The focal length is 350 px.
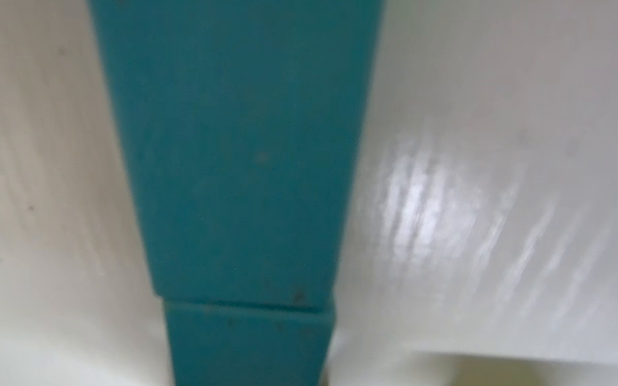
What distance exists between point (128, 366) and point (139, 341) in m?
0.012

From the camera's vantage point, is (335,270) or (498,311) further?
(498,311)

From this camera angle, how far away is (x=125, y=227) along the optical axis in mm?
61

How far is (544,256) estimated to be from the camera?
7.1 cm

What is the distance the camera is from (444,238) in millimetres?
67

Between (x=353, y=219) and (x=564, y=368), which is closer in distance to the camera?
(x=353, y=219)

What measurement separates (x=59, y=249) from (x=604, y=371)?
0.407 feet

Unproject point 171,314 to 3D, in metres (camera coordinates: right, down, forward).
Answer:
(-0.025, 0.020, 0.057)

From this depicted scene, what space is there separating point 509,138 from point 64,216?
0.076m

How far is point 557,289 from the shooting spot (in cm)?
7.6

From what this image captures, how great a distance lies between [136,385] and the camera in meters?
0.088

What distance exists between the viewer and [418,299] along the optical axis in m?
0.075

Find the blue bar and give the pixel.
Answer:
[235,118]

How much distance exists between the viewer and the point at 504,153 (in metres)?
0.059

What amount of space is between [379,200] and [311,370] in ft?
0.112

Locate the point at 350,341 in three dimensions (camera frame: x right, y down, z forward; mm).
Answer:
(9, 32, 82)

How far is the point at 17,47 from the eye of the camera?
1.74 inches
